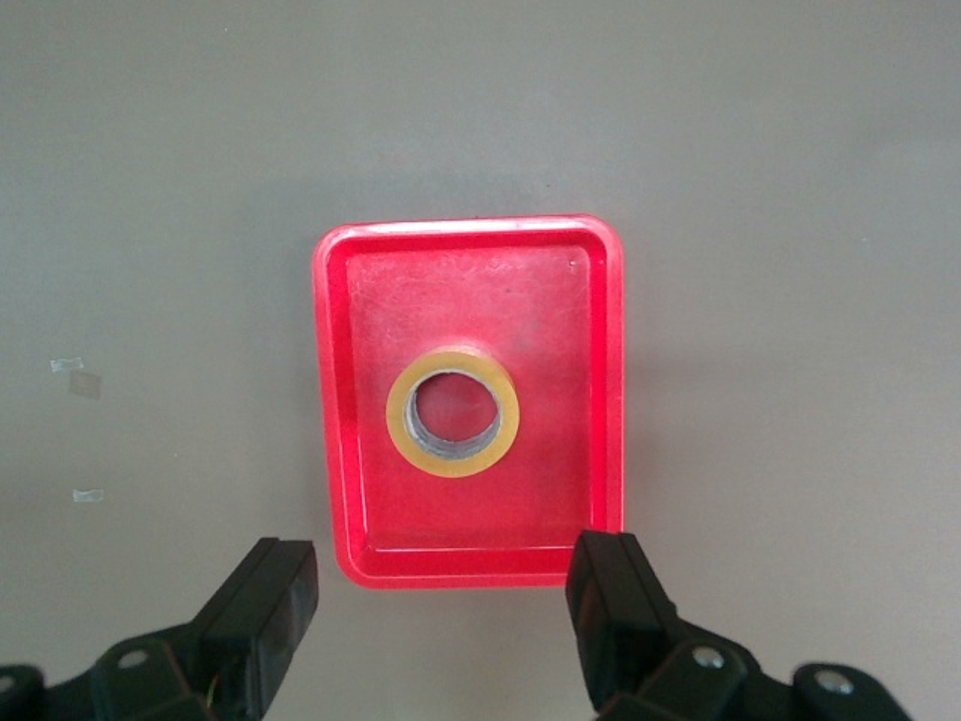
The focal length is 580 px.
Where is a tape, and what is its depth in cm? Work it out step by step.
Pixel: (439, 457)
Endpoints: (386, 412), (518, 412)
Size in pixels = 518 - 386 = 132 px
True size ≈ 11.3 cm
Depth = focal length · true size / size in pixels = 580 · 11.3 / 132 = 49.7 cm
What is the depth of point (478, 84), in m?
0.50
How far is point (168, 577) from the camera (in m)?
0.58
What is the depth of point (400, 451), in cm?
50.3
